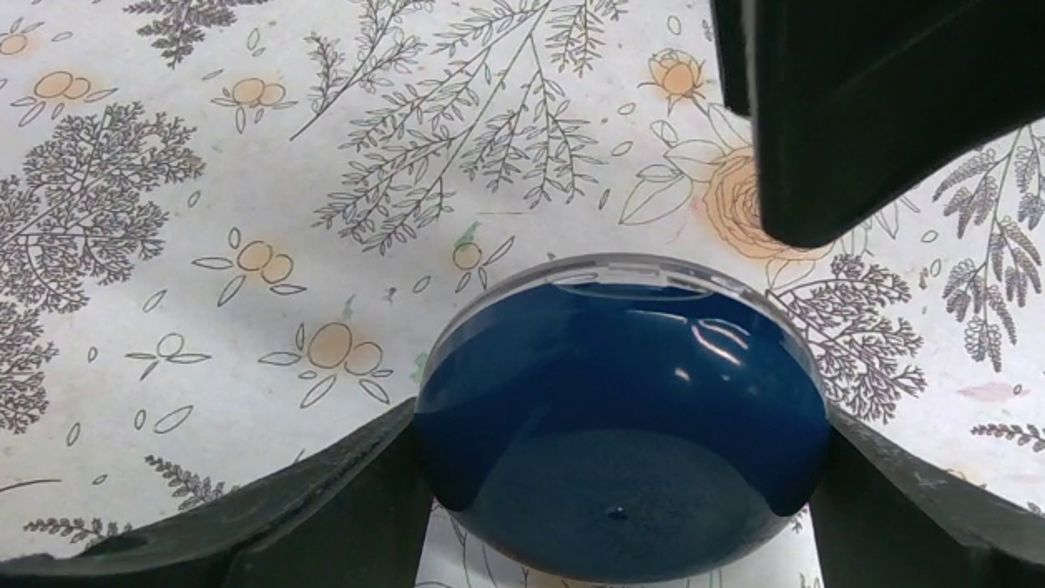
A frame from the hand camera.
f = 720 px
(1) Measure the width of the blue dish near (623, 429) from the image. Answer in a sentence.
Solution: Side to side, the width of the blue dish near (623, 429) is about 2.7 in.
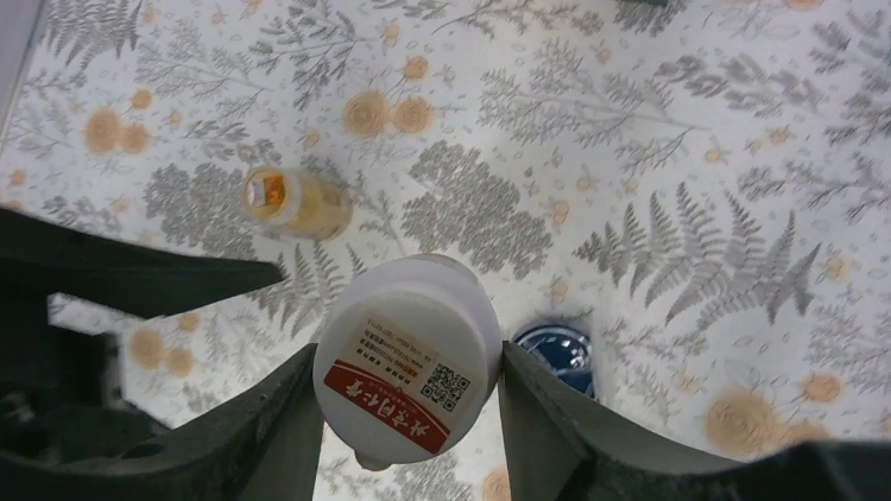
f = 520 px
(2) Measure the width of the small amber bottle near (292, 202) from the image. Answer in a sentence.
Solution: Side to side, the width of the small amber bottle near (292, 202) is about 1.8 in.
